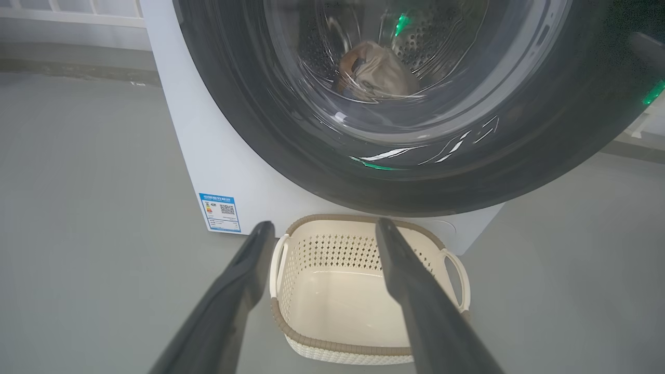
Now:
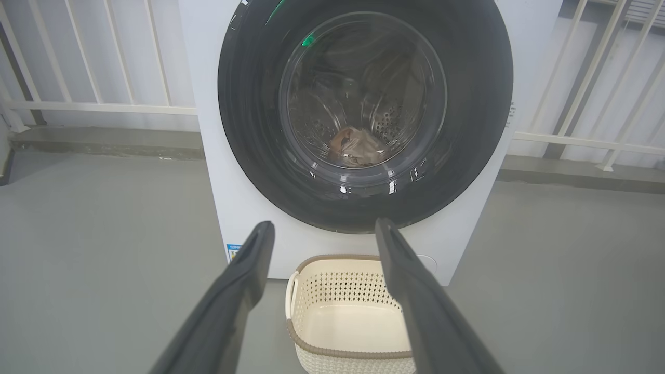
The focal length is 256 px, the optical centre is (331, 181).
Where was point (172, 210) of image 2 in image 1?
[143, 146]
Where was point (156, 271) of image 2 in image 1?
[120, 218]
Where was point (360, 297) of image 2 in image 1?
[361, 263]
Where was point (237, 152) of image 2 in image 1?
[201, 63]
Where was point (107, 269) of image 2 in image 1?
[61, 213]
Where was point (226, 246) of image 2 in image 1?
[199, 195]
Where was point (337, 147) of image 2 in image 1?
[347, 71]
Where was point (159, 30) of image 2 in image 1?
out of view
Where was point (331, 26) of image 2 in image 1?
out of view
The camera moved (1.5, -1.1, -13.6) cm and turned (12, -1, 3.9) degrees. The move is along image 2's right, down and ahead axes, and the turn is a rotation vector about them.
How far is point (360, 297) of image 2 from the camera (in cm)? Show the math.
Match in image 1: (361, 263)
Lens distortion: small
Without the rotation = (361, 263) rotated by (-12, 1, -3.9) degrees = (377, 325)
Parallax in y = 325 − 297 = 28 px
Pixels from centre = 325 − 181 = 144 px
Depth = (focal length × move down − pixels from centre × move ahead) ÷ parallax = (256 × (-1.1) − 144 × (-13.6)) ÷ 28 = (-281.6 − (-1958.4)) ÷ 28 = 1676.8 ÷ 28 = 59.9 cm
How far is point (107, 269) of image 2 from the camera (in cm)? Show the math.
Match in image 1: (61, 213)
Lens distortion: too large to triangulate
Estimated depth ≈ 65.9 cm
